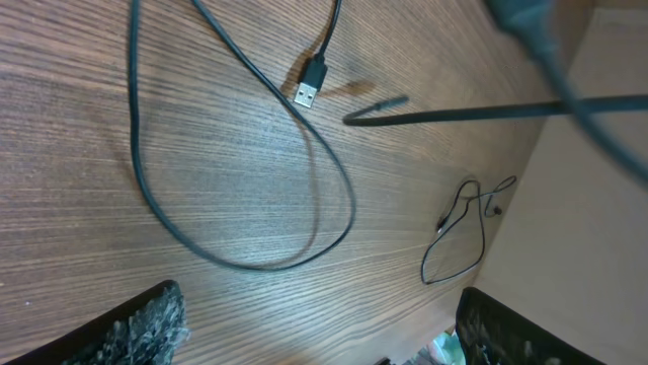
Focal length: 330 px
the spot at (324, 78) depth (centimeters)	22
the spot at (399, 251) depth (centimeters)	42
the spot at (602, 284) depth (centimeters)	67
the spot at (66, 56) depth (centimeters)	13
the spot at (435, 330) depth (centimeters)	72
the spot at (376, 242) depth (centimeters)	37
